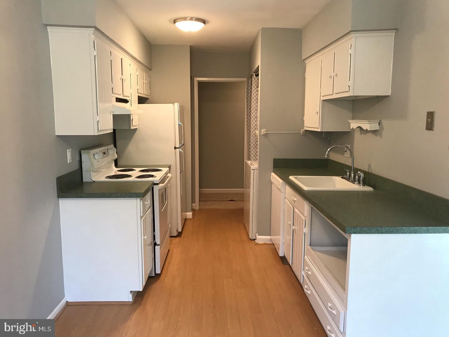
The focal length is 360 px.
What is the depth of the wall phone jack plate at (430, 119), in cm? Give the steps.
Opposite edges: (430, 111), (429, 130)
Real size ~ 12.3 cm
Apparent size = sqrt((430 - 429)**2 + (130 - 111)**2) = 19 px
Distance from the camera = focal length * real size / apparent size = 360 * 12.3 / 19 = 233.1 cm
